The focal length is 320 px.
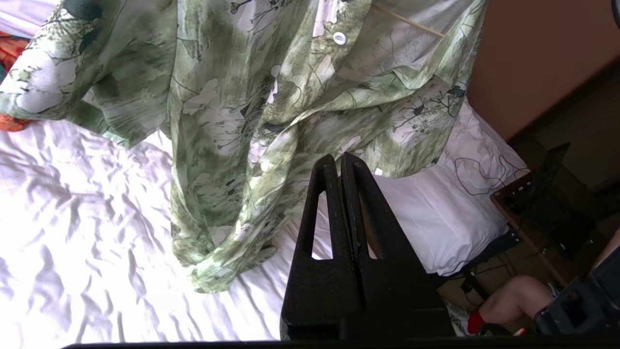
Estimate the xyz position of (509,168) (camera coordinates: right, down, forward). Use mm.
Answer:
(978, -50, 1512)

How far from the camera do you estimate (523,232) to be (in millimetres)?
1041

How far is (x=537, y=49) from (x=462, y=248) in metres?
1.587

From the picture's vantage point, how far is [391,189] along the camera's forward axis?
1475 millimetres

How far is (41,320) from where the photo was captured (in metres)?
0.537

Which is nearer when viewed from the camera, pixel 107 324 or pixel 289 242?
pixel 107 324

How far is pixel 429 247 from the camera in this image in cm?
133.4

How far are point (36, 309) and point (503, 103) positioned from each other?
2.606 meters

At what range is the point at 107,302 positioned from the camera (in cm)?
59.5

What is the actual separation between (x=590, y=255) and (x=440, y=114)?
1105 mm

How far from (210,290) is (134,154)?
1.402 feet

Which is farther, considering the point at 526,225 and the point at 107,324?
the point at 526,225

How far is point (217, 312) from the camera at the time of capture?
26.03 inches

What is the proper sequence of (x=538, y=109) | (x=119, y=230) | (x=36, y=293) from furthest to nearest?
(x=538, y=109) > (x=119, y=230) > (x=36, y=293)

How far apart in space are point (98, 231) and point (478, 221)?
1.300 meters

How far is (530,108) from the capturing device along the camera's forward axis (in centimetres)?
210.8

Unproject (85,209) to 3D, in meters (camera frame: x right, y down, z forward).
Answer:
(-0.488, 0.067, 0.679)

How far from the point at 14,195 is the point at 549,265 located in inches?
56.74

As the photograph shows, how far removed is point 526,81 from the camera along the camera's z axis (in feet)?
6.807

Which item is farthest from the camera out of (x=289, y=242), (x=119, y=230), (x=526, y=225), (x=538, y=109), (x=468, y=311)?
(x=538, y=109)

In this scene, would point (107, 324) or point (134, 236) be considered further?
point (134, 236)

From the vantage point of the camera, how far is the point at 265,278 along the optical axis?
2.450 feet

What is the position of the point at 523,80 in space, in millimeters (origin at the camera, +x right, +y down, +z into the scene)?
(1447, -659, 2081)
